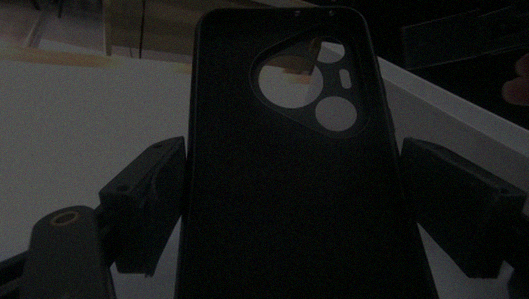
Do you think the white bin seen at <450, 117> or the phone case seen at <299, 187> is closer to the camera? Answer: the phone case
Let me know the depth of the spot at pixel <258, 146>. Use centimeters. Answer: approx. 9.4 centimetres
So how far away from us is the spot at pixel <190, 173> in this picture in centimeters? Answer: approx. 8.8 centimetres
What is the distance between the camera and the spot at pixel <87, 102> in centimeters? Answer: approx. 26.3 centimetres
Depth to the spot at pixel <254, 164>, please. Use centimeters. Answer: approx. 9.1 centimetres
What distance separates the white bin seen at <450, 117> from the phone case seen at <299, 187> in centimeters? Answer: approx. 20.8 centimetres
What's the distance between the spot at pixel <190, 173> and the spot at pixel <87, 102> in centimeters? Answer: approx. 23.6 centimetres
